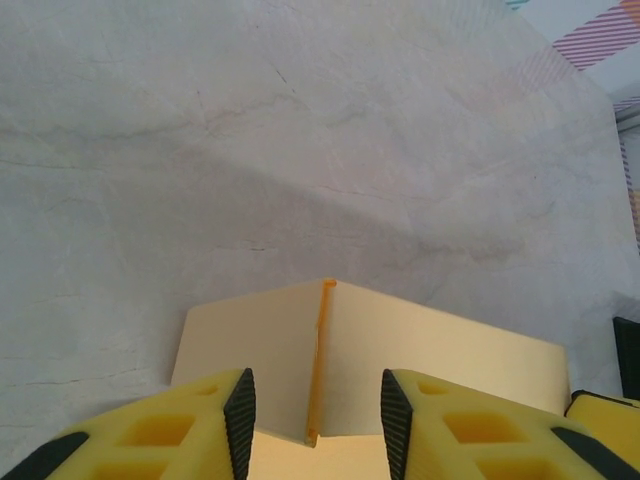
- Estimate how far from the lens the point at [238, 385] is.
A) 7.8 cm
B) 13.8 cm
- A
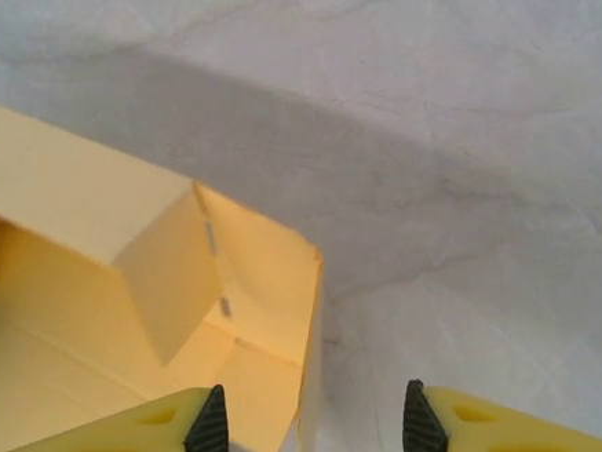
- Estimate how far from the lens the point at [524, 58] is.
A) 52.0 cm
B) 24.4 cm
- B
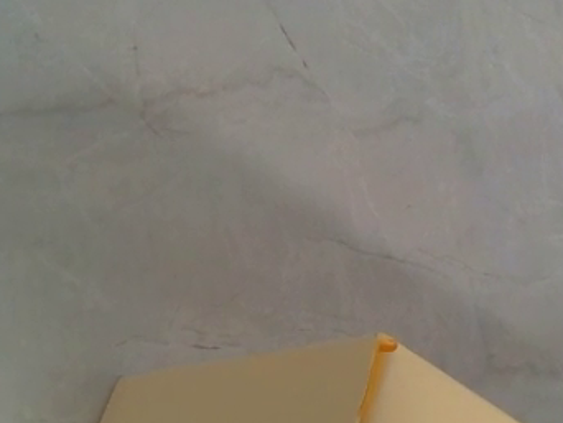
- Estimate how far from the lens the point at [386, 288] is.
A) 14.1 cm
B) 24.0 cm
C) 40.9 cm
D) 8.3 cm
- B
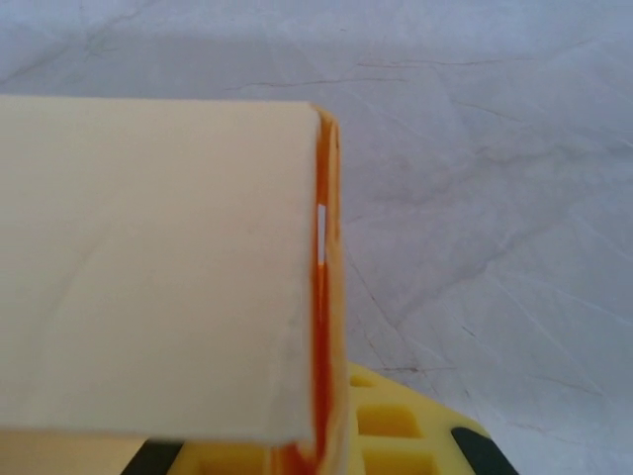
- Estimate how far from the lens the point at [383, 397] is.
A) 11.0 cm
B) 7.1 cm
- B
